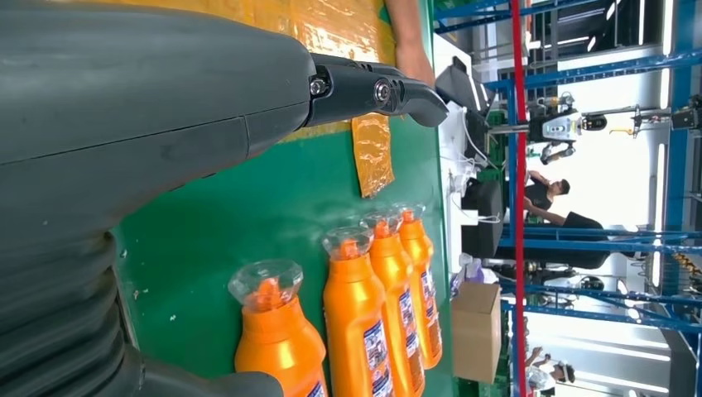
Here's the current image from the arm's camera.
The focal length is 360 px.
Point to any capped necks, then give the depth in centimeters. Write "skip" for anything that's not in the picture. x=277, y=331, 31 centimeters
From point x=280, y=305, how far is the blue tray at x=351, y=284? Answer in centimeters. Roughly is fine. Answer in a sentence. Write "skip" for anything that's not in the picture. skip
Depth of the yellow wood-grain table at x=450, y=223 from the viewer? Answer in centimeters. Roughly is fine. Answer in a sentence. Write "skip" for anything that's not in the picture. skip
